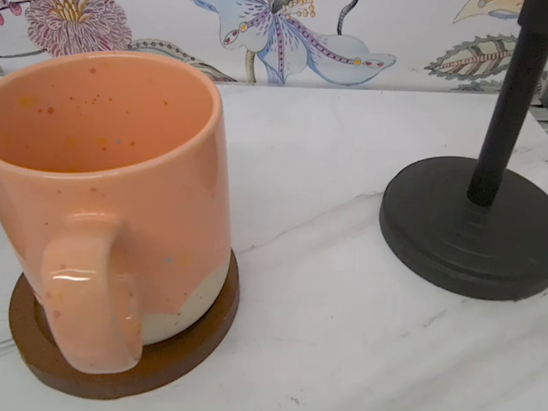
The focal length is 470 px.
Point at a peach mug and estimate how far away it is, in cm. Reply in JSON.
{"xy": [94, 139], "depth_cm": 21.7}
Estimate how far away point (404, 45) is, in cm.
44.6
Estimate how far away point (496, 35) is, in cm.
44.4
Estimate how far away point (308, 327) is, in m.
0.23
